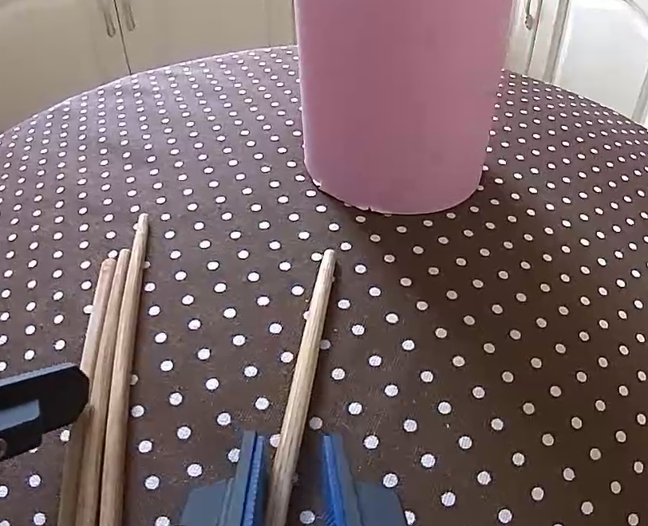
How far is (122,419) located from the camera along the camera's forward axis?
0.133 m

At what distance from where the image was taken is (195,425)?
0.137 m

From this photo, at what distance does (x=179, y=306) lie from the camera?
6.61 inches

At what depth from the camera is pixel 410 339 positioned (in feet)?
0.528

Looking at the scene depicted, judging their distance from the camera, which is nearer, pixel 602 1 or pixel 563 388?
pixel 563 388

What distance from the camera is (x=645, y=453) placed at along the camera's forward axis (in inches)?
5.00

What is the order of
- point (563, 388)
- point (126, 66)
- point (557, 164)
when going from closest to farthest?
point (563, 388), point (557, 164), point (126, 66)

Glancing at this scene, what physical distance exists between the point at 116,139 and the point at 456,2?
0.635ft

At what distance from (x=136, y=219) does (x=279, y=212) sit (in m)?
0.062

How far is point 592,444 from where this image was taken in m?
0.132

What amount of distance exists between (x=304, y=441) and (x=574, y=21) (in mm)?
1171

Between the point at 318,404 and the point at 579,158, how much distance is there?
0.204 metres

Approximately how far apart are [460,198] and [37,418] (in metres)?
0.181

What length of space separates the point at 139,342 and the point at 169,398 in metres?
0.025

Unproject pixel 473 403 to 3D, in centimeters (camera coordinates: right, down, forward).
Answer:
(4.7, 4.3, 14.4)

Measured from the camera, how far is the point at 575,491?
121 mm

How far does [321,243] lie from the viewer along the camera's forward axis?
19.2cm

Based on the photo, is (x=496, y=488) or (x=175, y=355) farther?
(x=175, y=355)

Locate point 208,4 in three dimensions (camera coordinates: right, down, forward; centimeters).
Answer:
(-26.7, -64.3, 106.4)

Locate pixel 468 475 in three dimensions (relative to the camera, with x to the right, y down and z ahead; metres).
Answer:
(0.042, 0.059, 0.127)

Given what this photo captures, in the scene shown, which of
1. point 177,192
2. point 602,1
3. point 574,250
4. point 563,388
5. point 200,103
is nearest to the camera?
point 563,388

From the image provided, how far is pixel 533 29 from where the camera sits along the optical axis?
1.058 metres

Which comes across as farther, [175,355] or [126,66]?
[126,66]
